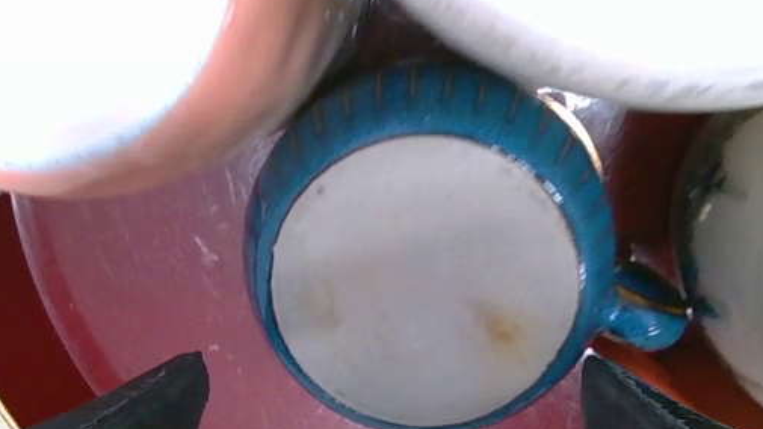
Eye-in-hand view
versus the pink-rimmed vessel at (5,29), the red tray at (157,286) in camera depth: farther
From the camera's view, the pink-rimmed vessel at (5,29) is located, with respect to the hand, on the left.
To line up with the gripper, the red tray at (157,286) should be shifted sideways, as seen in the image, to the right.
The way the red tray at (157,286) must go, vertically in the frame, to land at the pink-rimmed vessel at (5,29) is up.
